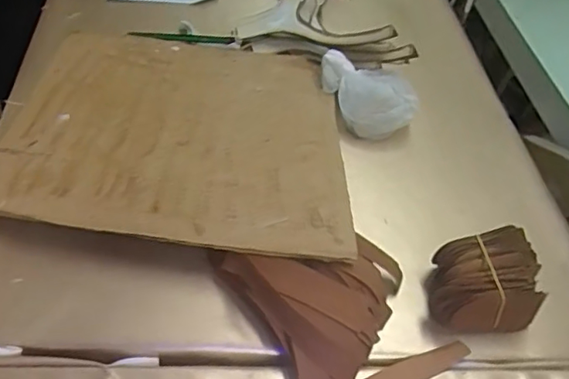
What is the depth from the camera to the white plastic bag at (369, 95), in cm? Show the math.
Edges: (320, 73), (416, 110)
True size across the line of sight: about 10.4 cm
Size in the image = sqrt((416 - 320)^2 + (110 - 73)^2) = 103 px
Focal length: about 550 px
Distance = focal length * true size / size in the image = 550 * 10.4 / 103 = 55.5 cm
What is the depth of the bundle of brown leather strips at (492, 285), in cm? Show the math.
Edges: (426, 292), (545, 293)
True size across the line of sight: about 8.8 cm
Size in the image = sqrt((545 - 426)^2 + (293 - 292)^2) = 119 px
Distance = focal length * true size / size in the image = 550 * 8.8 / 119 = 40.7 cm
